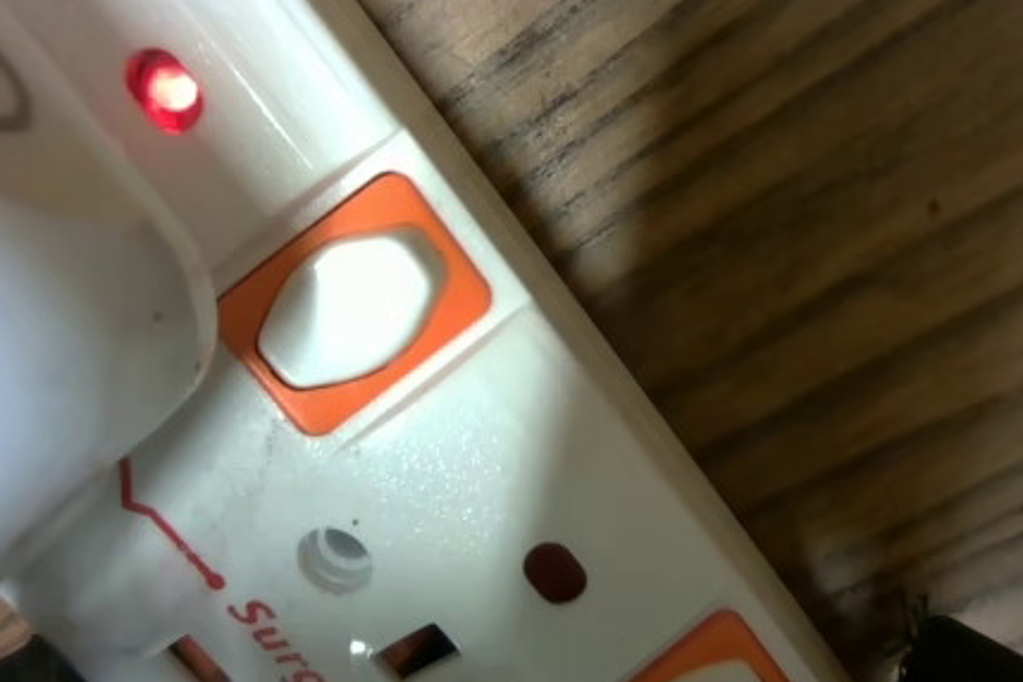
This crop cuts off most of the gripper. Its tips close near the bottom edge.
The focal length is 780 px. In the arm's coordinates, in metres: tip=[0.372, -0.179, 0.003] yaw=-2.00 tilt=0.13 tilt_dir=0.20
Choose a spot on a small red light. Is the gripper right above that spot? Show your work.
Small red light: at (165, 89)
Where the gripper would land: (530, 654)
Error right in the image ≈ -0.030 m
Error up in the image ≈ 0.065 m
Image right, in the arm's axes = (cos(yaw), sin(yaw)) = (cos(-2.00), sin(-2.00)) = (-0.416, -0.909)
Image up, in the arm's axes = (-sin(yaw), cos(yaw)) = (0.909, -0.416)
Move = error right × image right + error up × image up = -0.030 × (-0.416, -0.909) + 0.065 × (0.909, -0.416) = (0.072, 0.000) m
Goal = tip + move = (0.372, -0.179) + (0.072, 0.000) = (0.444, -0.179) m
Length of the move = √(0.072² + 0.000²) = 0.072 m
Lined up (within 0.02 m)? 0.072 ≥ 0.02, so no
